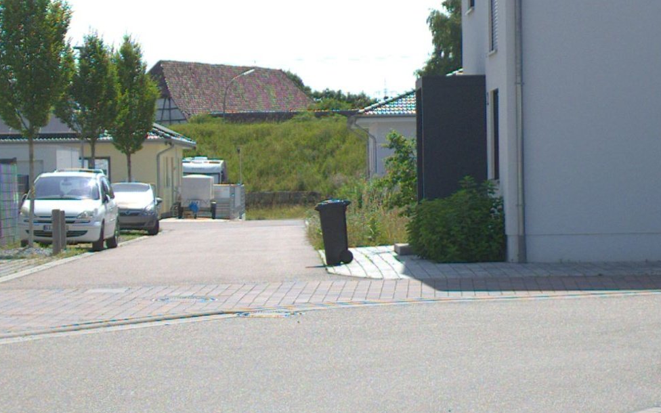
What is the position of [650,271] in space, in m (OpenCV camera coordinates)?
(4.21, 0.84, 30.59)

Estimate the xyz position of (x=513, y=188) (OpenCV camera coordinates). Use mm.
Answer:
(2654, -255, 33756)

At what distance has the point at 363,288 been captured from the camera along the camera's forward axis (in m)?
28.3

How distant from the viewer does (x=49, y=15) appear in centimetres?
4696

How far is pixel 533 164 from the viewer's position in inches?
1296

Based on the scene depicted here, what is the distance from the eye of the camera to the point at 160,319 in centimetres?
2386

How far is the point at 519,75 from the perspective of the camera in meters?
34.2

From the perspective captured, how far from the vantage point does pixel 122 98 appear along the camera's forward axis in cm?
6247

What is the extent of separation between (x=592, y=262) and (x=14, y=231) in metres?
19.8

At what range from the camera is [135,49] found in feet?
251

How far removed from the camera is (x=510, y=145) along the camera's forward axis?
36.0 metres

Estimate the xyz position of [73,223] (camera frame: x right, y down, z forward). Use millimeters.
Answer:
(-5525, 372, 49780)

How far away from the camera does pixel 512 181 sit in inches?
1330
